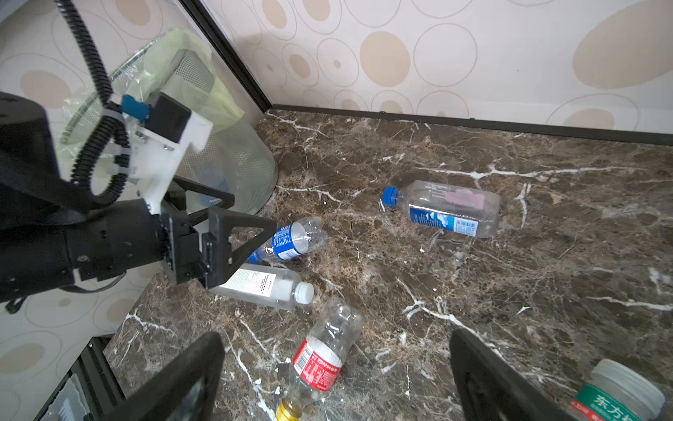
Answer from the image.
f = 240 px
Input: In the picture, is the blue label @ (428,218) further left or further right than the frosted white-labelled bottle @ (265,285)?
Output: Right.
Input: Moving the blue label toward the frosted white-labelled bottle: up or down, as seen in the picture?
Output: Down.
